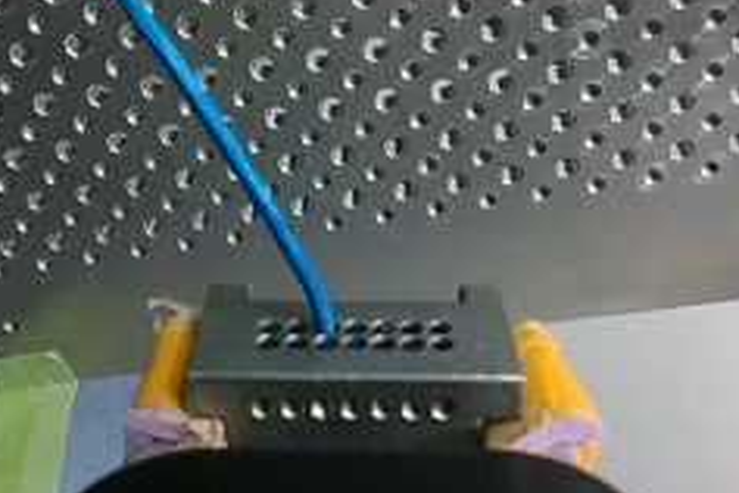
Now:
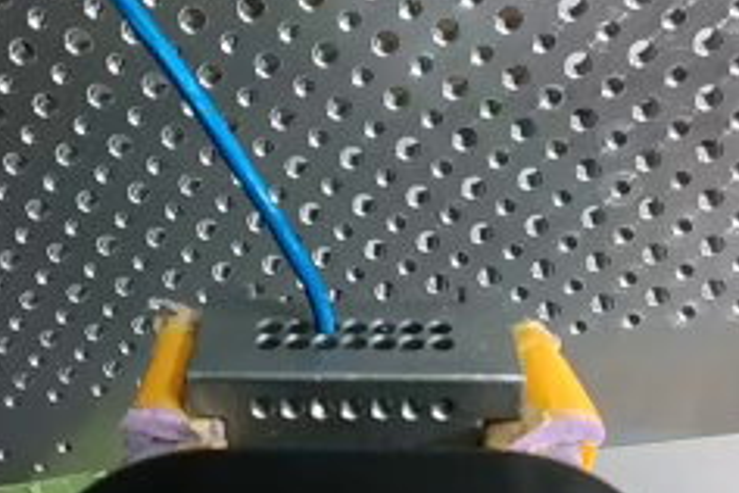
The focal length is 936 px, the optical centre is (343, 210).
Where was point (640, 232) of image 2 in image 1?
[609, 87]
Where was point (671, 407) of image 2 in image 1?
[637, 277]
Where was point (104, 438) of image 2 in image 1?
[52, 317]
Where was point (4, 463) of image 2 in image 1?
out of view
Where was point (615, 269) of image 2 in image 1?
[582, 129]
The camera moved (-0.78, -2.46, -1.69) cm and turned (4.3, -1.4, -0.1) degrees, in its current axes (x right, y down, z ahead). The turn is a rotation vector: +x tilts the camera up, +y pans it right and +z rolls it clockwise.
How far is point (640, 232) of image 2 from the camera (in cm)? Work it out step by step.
Same point in image 1: (609, 87)
Lens distortion: small
Without the rotation = (609, 87) rotated by (-4.3, 1.4, 0.1) degrees = (632, 158)
Shift in y = 158 − 232 = -74 px
Pixels from centre = 158 − 210 = -52 px
Depth = (focal length × move down − pixels from centre × move ahead) ÷ shift = (936 × (-2.46) − (-52) × (-1.69)) ÷ (-74) = (-2302.56 − 87.88) ÷ (-74) = -2390.44 ÷ (-74) = 32.3 cm
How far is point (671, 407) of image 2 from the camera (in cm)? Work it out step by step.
Same point in image 1: (637, 277)
Lens distortion: small
Without the rotation = (637, 277) rotated by (-4.3, 1.4, 0.1) degrees = (665, 350)
Shift in y = 350 − 407 = -57 px
Pixels from centre = 350 − 210 = 140 px
Depth = (focal length × move down − pixels from centre × move ahead) ÷ shift = (936 × (-2.46) − 140 × (-1.69)) ÷ (-57) = (-2302.56 − (-236.6)) ÷ (-57) = -2065.96 ÷ (-57) = 36.2 cm
